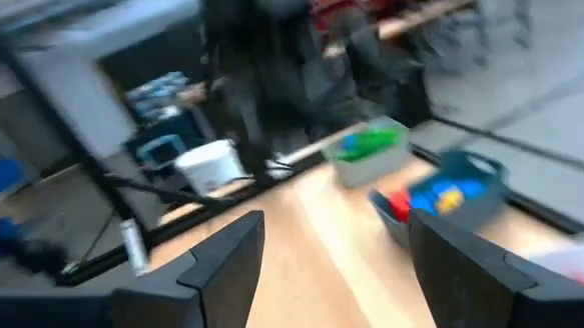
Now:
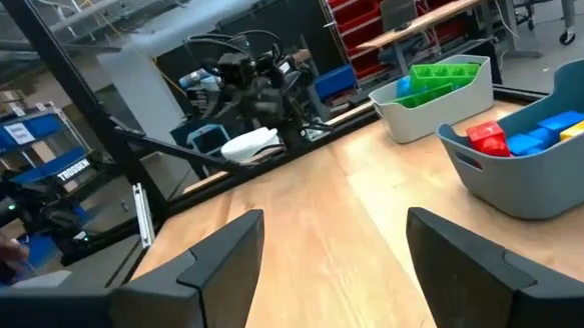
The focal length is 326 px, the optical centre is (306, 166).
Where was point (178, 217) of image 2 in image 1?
[163, 247]
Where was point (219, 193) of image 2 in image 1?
[198, 224]
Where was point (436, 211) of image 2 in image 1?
[369, 248]
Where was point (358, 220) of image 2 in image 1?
[318, 254]
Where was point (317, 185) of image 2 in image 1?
[284, 221]
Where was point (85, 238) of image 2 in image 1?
[72, 268]
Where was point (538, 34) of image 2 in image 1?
[461, 53]
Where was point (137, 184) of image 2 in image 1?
[126, 220]
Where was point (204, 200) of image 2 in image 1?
[185, 230]
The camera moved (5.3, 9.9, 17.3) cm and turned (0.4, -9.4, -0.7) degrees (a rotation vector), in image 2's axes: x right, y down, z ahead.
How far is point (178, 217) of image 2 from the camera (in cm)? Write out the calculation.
In image 1: (163, 247)
Lens distortion: small
Corrected for the turn = (163, 247) rotated by (-0.4, 9.4, 0.7) degrees = (222, 244)
Shift in x = 222 - 178 = 44 px
Pixels from centre = 222 - 306 = -84 px
Depth = (focal length × move right - pixels from centre × move ahead) / shift = (326 × 5.3 - (-84) × 17.3) / 44 = (1727.8 - (-1453.2)) / 44 = 3181 / 44 = 72.3 cm
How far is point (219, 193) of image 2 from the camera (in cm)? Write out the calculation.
In image 1: (198, 224)
Lens distortion: small
Corrected for the turn = (198, 224) rotated by (-0.4, 9.4, 0.7) degrees = (254, 223)
Shift in x = 254 - 219 = 35 px
Pixels from centre = 254 - 306 = -52 px
Depth = (focal length × move right - pixels from centre × move ahead) / shift = (326 × 5.3 - (-52) × 17.3) / 35 = (1727.8 - (-899.6)) / 35 = 2627.4 / 35 = 75.1 cm
